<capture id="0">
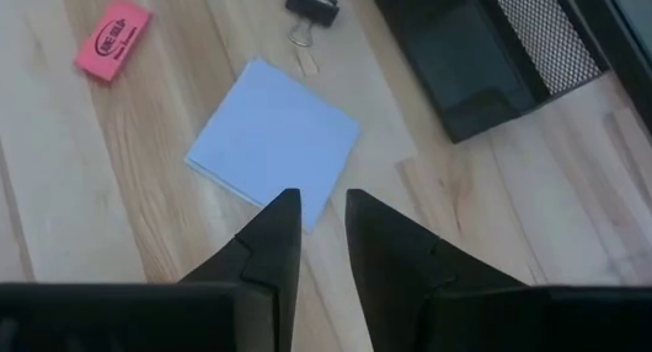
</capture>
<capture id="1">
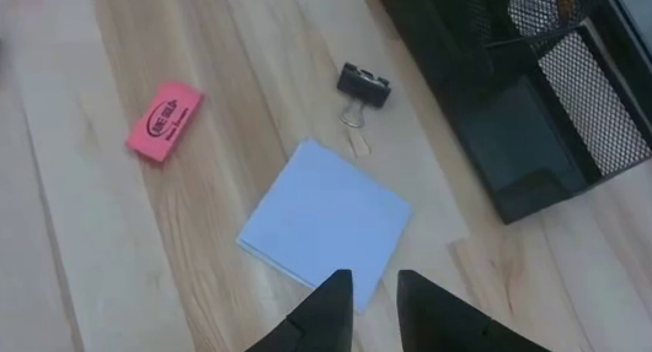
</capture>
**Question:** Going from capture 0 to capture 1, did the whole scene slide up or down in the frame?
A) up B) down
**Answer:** B) down

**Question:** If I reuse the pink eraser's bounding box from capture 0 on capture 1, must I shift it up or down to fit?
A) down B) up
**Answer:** A) down

